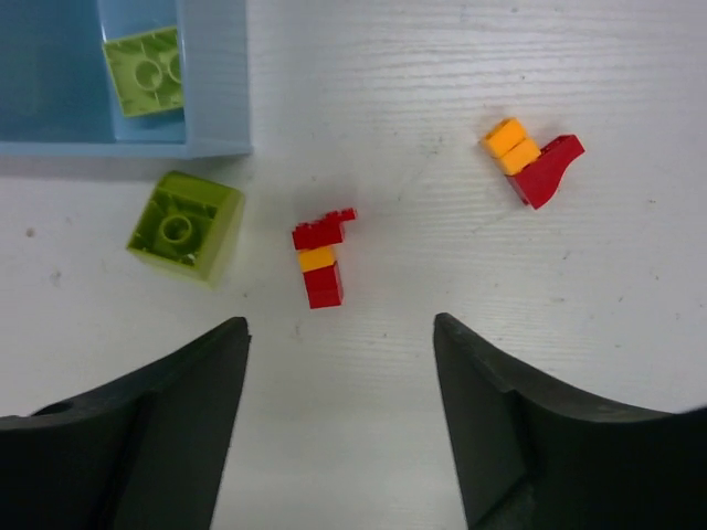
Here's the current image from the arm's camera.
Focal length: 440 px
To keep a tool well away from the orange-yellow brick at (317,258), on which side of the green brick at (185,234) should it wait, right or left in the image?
left
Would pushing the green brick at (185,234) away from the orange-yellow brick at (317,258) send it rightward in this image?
no
